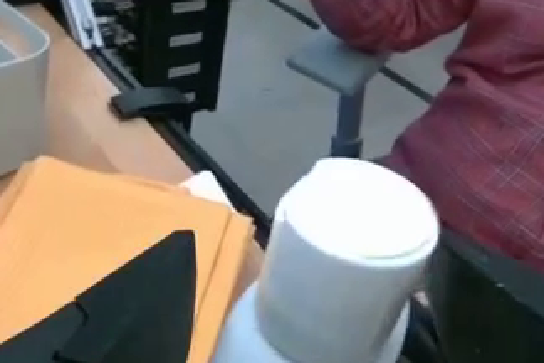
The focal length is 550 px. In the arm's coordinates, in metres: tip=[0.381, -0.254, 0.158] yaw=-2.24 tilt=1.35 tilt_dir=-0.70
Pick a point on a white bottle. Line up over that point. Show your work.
White bottle: pixel (323, 301)
Spot straight below the gripper: below the picture
Offset right in the picture ≈ -0.001 m
Offset up in the picture ≈ -0.025 m (measured in the arm's xy plane; from this camera angle, the point appears above the landing spot)
Picture right, in the arm's axes = (cos(yaw), sin(yaw)) = (cos(-2.24), sin(-2.24)) = (-0.620, -0.784)
Picture up, in the arm's axes = (-sin(yaw), cos(yaw)) = (0.784, -0.620)
Move = offset right × picture right + offset up × picture up = -0.001 × (-0.620, -0.784) + (-0.025) × (0.784, -0.620) = (-0.019, 0.016) m
Goal = tip + move = (0.381, -0.254) + (-0.019, 0.016) = (0.362, -0.238) m
Length of the move = √((-0.019)² + 0.016²) = 0.025 m
Lined up to begin with (within 0.02 m)? 0.025 ≥ 0.02, so no
